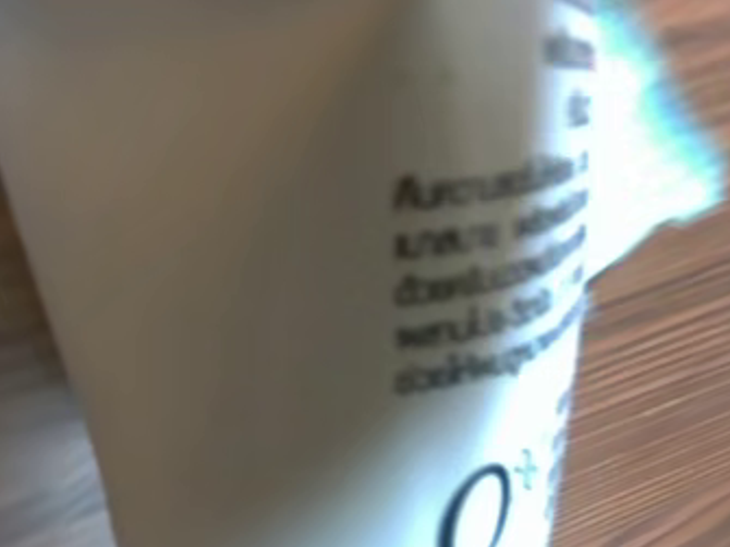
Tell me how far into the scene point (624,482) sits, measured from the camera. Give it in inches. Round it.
9 inches
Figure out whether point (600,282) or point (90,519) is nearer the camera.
point (90,519)
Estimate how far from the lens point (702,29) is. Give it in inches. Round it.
7 inches
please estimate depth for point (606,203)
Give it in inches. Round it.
7 inches
